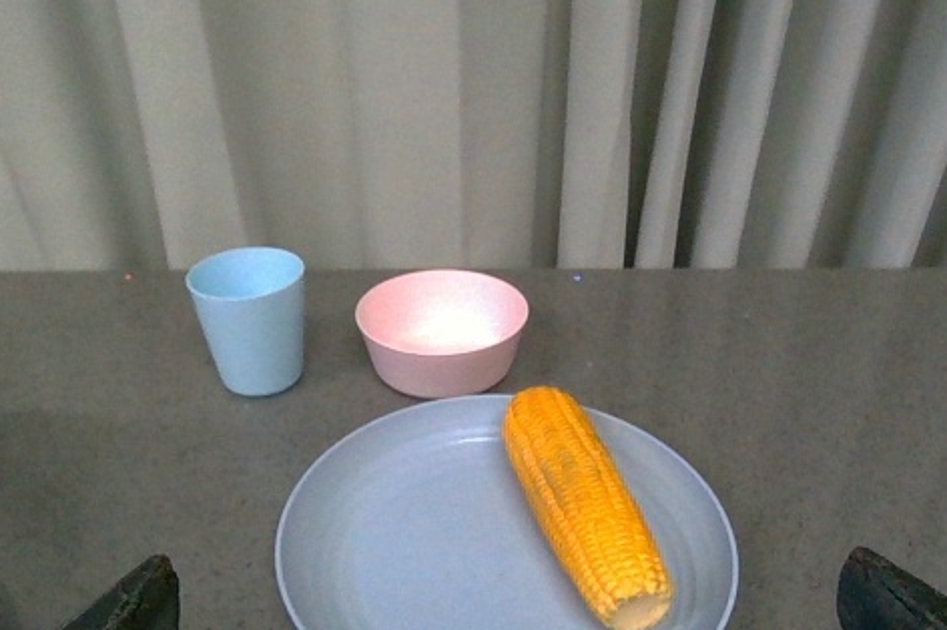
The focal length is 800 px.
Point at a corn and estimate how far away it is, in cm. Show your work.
Location: (584, 502)
Opposite edges: (542, 533), (629, 487)
Apparent span = √((629 − 542)² + (533 − 487)²) = 98 px
Real span ≈ 4.9 cm
Depth = focal length × real span / apparent span = 800 × 4.9 / 98 = 40.0 cm
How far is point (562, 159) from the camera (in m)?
0.68
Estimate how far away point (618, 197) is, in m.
0.68
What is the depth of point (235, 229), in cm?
69.9
